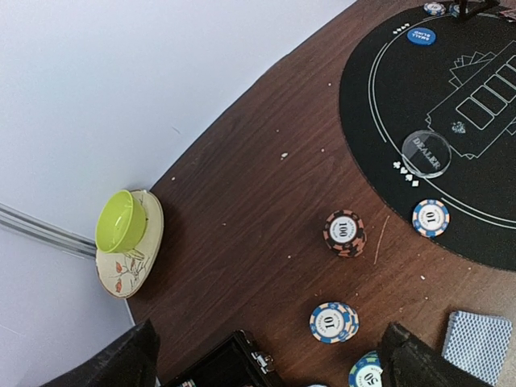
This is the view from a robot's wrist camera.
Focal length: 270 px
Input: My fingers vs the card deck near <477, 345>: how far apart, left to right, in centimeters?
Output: 19.1 centimeters right
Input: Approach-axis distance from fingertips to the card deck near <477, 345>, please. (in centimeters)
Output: 4.0 centimeters
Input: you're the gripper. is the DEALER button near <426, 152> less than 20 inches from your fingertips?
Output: Yep
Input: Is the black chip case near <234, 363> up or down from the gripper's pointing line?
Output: Down
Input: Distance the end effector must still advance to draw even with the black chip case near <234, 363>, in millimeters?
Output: 104 millimeters
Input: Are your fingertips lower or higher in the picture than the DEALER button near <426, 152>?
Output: Lower
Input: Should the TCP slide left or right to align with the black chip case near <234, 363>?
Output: Left
